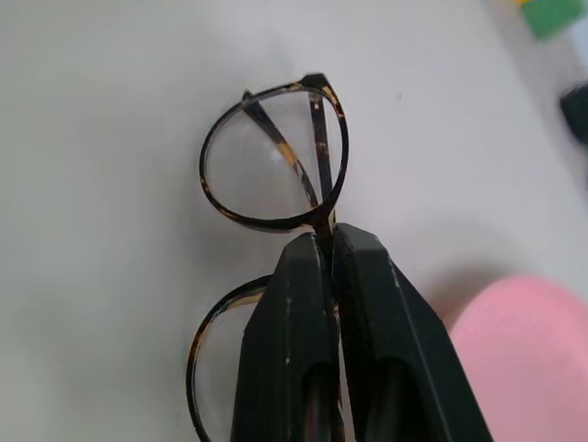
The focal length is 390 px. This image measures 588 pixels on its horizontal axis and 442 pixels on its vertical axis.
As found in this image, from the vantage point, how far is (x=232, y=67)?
151 millimetres

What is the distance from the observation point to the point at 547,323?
232mm

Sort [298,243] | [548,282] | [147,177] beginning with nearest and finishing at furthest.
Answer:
[298,243] → [147,177] → [548,282]

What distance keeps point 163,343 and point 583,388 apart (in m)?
0.256

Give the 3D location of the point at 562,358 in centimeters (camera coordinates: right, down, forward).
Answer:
(16.3, 8.3, 23.6)

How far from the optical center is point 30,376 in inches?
3.59

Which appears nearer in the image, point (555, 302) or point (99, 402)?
point (99, 402)

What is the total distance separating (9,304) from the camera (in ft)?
0.305

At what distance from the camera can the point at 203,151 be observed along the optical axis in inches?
5.16

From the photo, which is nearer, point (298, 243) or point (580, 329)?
point (298, 243)

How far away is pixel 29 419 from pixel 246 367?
65 millimetres

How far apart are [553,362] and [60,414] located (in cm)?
25.5

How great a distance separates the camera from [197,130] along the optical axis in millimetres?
133

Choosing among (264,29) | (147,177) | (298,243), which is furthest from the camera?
(264,29)

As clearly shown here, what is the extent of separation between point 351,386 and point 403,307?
17mm

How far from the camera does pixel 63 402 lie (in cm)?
9.3

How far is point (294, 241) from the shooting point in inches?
3.46

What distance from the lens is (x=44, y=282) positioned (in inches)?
3.88

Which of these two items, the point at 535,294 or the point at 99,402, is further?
the point at 535,294

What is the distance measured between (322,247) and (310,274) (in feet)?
0.064

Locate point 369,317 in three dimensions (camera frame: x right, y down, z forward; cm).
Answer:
(1.2, 1.6, 6.5)

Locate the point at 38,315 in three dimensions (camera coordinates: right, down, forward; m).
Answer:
(-0.065, 0.024, 0.096)

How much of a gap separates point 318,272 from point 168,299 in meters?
0.058
